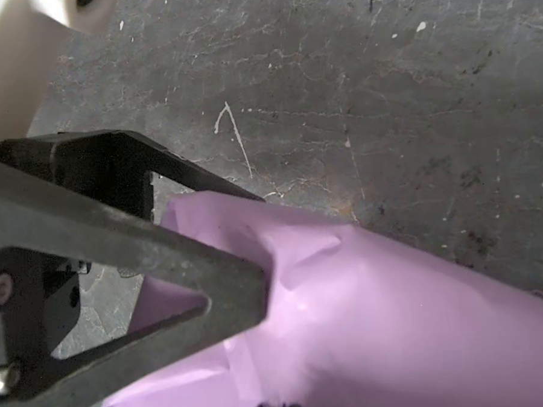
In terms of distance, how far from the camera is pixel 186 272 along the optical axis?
0.107 m

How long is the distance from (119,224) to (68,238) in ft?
0.038

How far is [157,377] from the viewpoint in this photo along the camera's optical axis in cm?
12.4

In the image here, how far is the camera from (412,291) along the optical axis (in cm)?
8.9

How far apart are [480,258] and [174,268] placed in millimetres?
159

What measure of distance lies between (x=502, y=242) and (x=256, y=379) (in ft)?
0.482

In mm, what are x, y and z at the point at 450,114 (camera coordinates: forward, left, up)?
(220, -99, 46)

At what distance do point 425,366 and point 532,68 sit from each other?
181 mm

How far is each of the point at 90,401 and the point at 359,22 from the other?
248 millimetres

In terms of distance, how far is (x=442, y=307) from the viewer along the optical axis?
85 mm

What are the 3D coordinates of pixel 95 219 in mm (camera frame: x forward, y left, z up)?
(103, 44, -4)

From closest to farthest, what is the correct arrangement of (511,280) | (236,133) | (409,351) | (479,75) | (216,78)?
(409,351), (511,280), (479,75), (236,133), (216,78)

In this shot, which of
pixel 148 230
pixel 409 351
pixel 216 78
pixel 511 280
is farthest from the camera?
pixel 216 78

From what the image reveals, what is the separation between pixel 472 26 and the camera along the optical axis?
0.221 m

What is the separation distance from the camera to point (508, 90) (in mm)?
205

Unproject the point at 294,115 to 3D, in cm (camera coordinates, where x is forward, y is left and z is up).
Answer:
(28.2, -1.6, 5.8)

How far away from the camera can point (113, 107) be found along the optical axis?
41.7cm

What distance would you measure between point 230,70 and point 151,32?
0.421 ft

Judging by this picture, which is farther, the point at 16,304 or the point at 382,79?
the point at 382,79

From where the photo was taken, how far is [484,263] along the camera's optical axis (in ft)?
0.649

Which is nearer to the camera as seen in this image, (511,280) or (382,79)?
(511,280)

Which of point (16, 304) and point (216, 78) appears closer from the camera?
point (16, 304)

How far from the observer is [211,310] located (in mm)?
110
